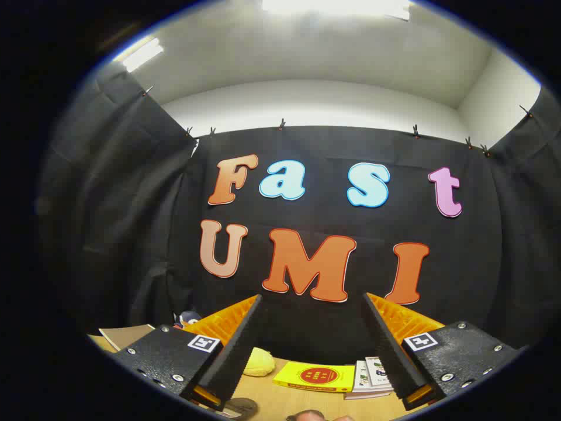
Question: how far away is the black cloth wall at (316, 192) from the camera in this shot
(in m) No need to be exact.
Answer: 0.83 m

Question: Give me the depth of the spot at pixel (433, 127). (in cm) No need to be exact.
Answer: 114 cm

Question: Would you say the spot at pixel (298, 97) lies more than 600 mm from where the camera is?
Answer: yes

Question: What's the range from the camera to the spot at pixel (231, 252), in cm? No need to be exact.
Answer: 89 cm

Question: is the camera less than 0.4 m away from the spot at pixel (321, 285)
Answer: no

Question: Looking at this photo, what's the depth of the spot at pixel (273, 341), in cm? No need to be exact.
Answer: 68 cm

